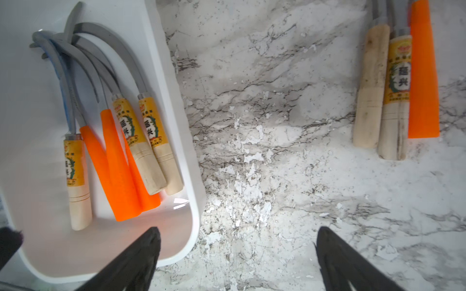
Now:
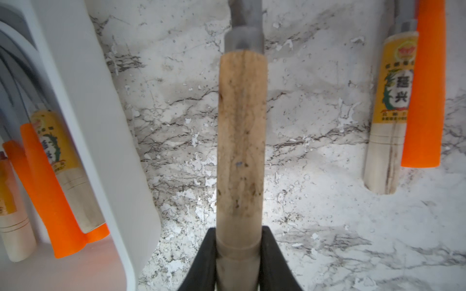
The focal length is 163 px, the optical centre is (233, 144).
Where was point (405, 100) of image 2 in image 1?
[406, 84]
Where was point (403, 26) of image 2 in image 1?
[400, 32]
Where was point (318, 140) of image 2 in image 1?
[339, 121]
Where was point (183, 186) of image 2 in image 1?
[225, 163]
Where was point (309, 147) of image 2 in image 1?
[331, 127]
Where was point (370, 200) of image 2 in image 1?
[386, 171]
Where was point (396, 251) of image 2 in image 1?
[412, 218]
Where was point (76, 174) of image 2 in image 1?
[145, 147]
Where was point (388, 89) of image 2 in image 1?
[392, 77]
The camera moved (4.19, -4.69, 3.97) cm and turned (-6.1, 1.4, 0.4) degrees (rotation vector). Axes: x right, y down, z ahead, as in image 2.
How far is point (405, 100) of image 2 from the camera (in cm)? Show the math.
Match in image 1: (406, 84)
Lens distortion: small
Without the rotation = (406, 84) rotated by (6.1, -1.4, -0.4) degrees = (405, 64)
Disparity in y = 64 - 100 = -36 px
Pixels from centre = 64 - 144 = -80 px
Depth = (focal length * move down - pixels from centre * move ahead) / disparity = (163 * (-4.69) - (-80) * 3.97) / (-36) = (-764.47 - (-317.6)) / (-36) = -446.87 / (-36) = 12.4 cm
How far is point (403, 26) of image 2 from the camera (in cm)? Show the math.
Match in image 1: (400, 32)
Lens distortion: small, but non-square pixels can throw off triangulation
Depth by eye ≈ 13.0 cm
